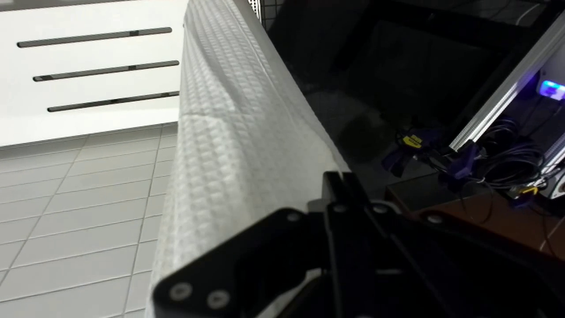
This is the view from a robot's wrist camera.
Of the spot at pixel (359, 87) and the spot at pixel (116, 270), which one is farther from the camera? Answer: spot at pixel (359, 87)
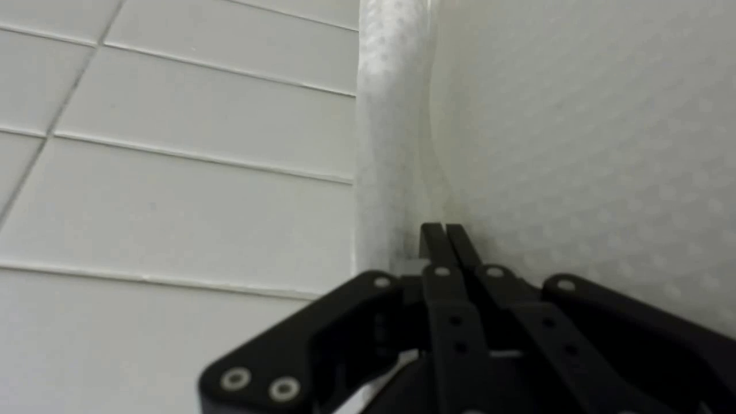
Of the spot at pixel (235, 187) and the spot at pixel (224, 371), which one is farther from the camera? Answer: spot at pixel (235, 187)
